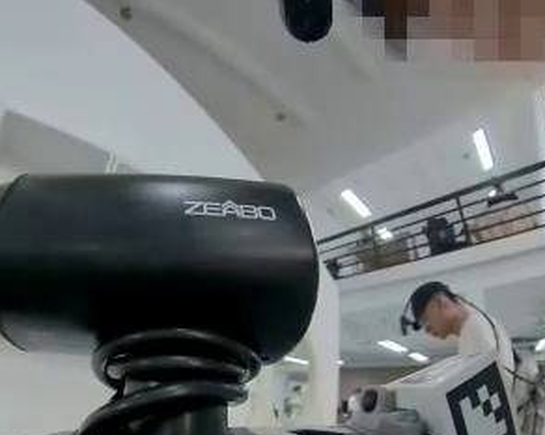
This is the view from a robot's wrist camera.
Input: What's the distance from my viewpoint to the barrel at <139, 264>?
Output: 8.5 cm
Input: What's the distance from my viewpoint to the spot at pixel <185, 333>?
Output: 8.7 cm
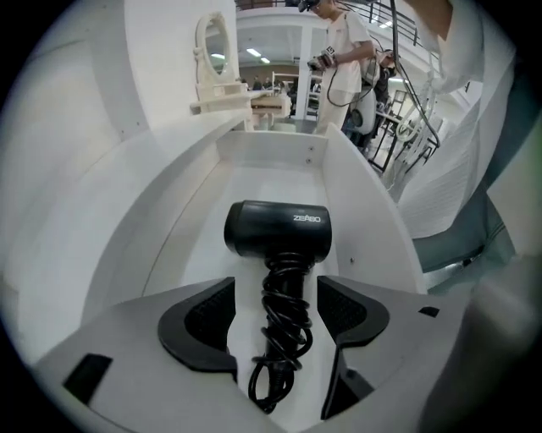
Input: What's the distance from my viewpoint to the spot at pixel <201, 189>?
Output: 26.8 cm
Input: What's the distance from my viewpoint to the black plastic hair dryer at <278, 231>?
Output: 11.8 cm
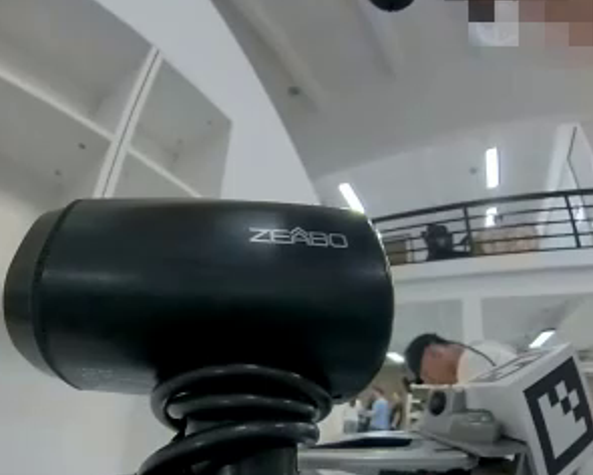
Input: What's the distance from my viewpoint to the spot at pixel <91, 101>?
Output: 72.0 cm
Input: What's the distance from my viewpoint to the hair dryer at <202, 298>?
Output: 8.6 cm
